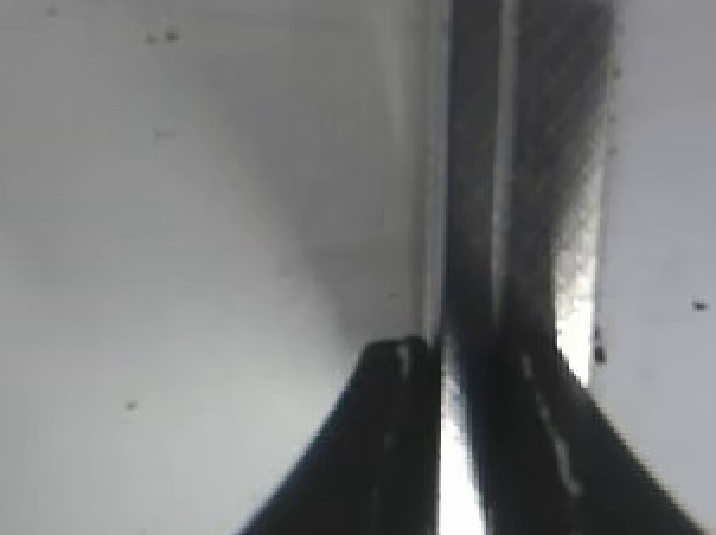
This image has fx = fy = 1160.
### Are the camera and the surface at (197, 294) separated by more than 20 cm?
No

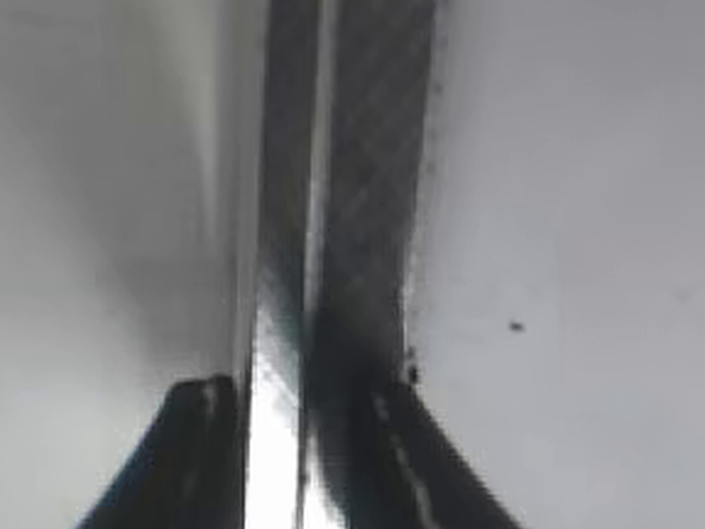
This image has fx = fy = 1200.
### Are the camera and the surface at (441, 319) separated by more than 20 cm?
No

